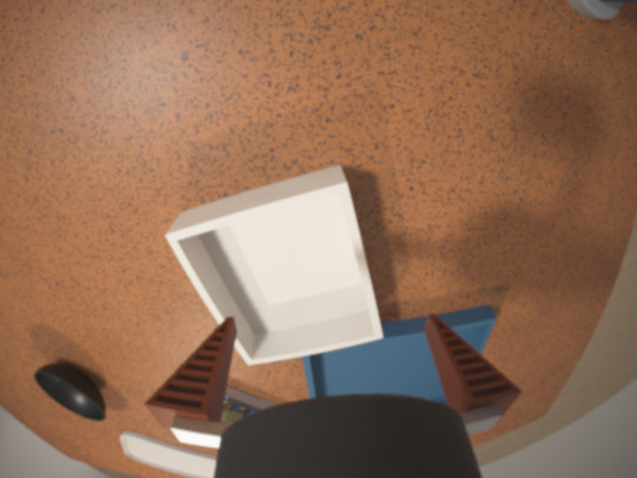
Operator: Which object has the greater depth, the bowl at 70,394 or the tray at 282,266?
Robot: The bowl
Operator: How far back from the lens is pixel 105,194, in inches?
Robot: ~8.8 in
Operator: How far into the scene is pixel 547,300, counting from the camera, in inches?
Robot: ~12.9 in
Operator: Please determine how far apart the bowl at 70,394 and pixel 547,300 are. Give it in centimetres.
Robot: ~77.0 cm
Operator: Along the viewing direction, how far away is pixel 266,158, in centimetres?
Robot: ~22.0 cm
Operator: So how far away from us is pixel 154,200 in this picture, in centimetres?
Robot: ~23.1 cm
